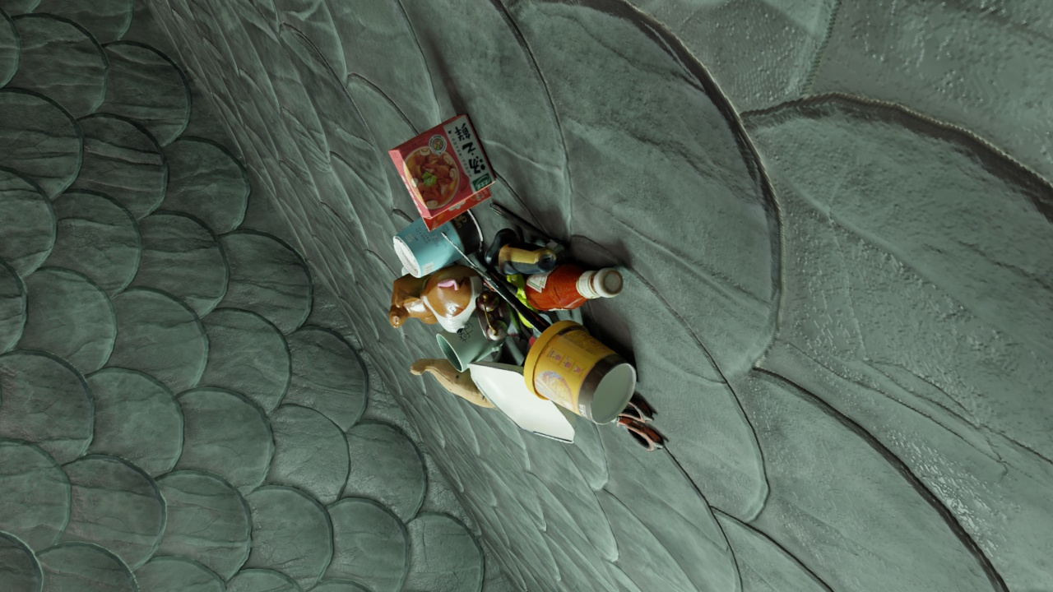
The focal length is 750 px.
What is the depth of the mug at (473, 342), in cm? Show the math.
Edge pixels: (456, 369), (501, 341)
Actual span across the view ~ 9.7 cm
Span in the image = sqrt((501 - 456)**2 + (369 - 341)**2) = 53 px
Depth = focal length * actual span / span in the image = 750 * 9.7 / 53 = 137.3 cm
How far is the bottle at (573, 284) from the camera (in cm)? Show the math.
Edge pixels: (527, 301), (620, 272)
Actual span across the view ~ 12.5 cm
Span in the image = sqrt((620 - 527)**2 + (301 - 272)**2) = 97 px
Depth = focal length * actual span / span in the image = 750 * 12.5 / 97 = 96.6 cm
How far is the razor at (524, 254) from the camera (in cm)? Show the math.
Edge pixels: (491, 243), (551, 270)
Actual span across the view ~ 9.0 cm
Span in the image = sqrt((551 - 491)**2 + (270 - 243)**2) = 66 px
Depth = focal length * actual span / span in the image = 750 * 9.0 / 66 = 102.3 cm
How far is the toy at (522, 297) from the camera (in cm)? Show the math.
Edge pixels: (515, 274), (535, 332)
Actual span across the view ~ 9.6 cm
Span in the image = sqrt((535 - 515)**2 + (332 - 274)**2) = 61 px
Depth = focal length * actual span / span in the image = 750 * 9.6 / 61 = 118.0 cm
